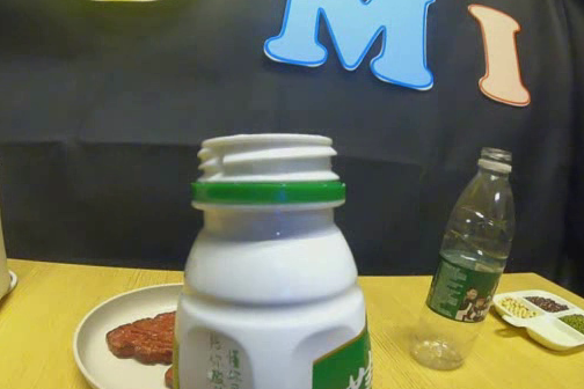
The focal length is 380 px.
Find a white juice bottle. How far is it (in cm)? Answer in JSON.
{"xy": [271, 335], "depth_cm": 8.0}
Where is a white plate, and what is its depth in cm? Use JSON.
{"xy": [103, 353], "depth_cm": 26.0}
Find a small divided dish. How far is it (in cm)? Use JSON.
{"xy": [550, 317], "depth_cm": 40.5}
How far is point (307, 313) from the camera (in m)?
0.083
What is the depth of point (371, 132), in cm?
62.0
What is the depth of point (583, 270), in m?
0.804
